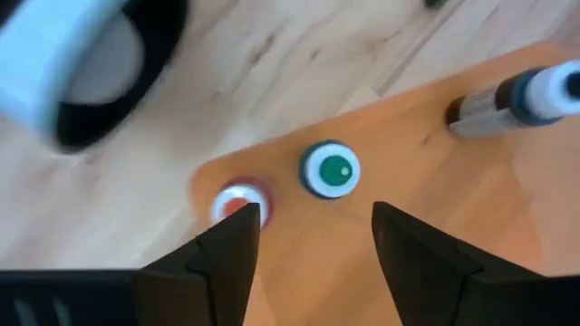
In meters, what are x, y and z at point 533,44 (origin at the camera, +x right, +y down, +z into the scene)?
(0.209, -0.105, 0.251)

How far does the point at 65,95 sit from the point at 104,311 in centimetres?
13.4

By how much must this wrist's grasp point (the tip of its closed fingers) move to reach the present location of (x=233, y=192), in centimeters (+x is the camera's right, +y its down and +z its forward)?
(-4.0, -0.6, 3.9)

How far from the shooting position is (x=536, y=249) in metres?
0.250

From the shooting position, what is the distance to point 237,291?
0.078 m

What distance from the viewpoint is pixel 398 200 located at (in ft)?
0.814

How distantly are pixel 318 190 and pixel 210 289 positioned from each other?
0.093 m

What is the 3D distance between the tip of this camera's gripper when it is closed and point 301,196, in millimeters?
137

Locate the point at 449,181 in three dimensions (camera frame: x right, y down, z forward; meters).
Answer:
(0.134, 0.013, 0.249)

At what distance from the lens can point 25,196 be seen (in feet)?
0.797

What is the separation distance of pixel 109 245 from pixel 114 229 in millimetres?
14

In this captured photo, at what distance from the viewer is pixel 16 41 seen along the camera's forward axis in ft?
0.336

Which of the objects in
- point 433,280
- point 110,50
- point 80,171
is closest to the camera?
point 433,280

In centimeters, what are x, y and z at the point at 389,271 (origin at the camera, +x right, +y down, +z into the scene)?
(3.0, 3.3, 9.1)

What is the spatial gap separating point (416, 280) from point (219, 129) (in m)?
0.204

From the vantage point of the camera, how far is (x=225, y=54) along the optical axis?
0.246 metres

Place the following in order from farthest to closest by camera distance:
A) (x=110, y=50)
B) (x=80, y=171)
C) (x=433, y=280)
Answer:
(x=80, y=171), (x=110, y=50), (x=433, y=280)

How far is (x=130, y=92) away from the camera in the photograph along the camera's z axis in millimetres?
173

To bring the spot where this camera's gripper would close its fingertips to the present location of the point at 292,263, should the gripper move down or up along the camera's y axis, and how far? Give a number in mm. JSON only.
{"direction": "down", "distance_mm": 63}

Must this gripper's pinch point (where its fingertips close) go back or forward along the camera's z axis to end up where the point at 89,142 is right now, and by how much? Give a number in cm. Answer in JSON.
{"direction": "forward", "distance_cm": 5.0}

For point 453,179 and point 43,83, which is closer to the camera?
point 43,83

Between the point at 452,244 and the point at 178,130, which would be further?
the point at 178,130

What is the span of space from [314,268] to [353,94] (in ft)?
0.493

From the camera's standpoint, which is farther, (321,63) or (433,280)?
(321,63)

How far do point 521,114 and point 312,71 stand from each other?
149 mm

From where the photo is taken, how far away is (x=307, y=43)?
0.812 ft

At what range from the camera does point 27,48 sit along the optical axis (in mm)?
103
